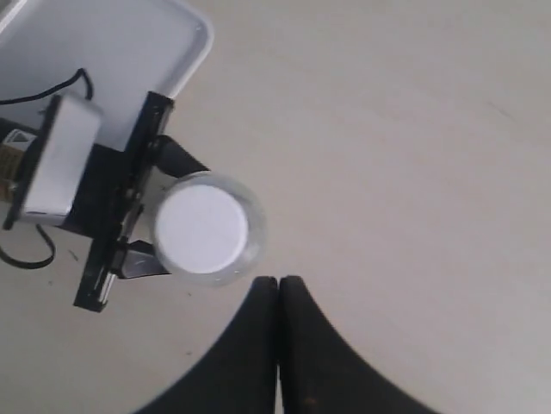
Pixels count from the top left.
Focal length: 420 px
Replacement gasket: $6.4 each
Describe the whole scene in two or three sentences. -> A robotic gripper with black jaws holds a round, clear-sided object with a white top over a pale, plain surface. Part of a light grey tray with a rounded corner is visible at the upper left, and thin black cables run near the gripper. Two dark, blurry, pointed shapes rise from the bottom edge of the view.
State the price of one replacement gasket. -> $6.4
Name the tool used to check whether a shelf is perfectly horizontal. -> A spirit level
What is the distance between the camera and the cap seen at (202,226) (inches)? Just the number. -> 7.5
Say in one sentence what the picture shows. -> The picture shows a black robotic gripper around a round white-topped object on a pale surface, with a light grey tray at the upper left.
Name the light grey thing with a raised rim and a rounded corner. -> A tray
